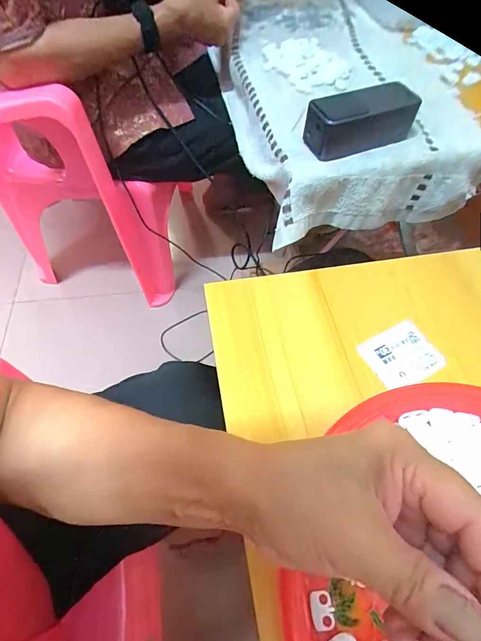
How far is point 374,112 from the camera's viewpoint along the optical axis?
0.401m

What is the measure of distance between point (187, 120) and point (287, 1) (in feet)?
0.881

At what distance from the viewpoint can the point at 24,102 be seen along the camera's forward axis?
50.2 cm

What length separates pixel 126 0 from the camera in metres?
0.477

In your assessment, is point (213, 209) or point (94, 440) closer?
point (94, 440)

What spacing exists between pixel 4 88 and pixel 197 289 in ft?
1.696

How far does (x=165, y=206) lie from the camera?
0.730 m

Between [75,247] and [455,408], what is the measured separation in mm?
956

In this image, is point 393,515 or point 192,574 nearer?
point 393,515

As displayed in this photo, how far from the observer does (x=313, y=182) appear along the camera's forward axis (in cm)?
41.7

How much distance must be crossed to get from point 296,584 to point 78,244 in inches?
37.23

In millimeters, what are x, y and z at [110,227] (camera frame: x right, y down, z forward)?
(-330, -235, 921)

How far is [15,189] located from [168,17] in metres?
0.465

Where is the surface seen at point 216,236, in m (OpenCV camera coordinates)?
(-0.069, -0.243, 1.051)

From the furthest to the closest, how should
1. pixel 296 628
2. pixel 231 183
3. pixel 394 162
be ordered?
pixel 231 183
pixel 394 162
pixel 296 628

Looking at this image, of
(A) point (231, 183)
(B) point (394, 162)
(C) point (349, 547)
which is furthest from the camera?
(A) point (231, 183)

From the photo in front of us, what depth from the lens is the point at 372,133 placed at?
420 millimetres

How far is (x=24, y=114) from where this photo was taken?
0.511 meters

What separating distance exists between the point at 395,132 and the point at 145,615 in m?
0.596

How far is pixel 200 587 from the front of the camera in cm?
57.8

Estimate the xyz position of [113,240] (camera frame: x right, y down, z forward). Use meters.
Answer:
(-0.336, -0.212, 0.958)

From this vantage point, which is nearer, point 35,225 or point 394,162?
point 394,162

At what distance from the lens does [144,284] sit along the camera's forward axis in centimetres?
90.3
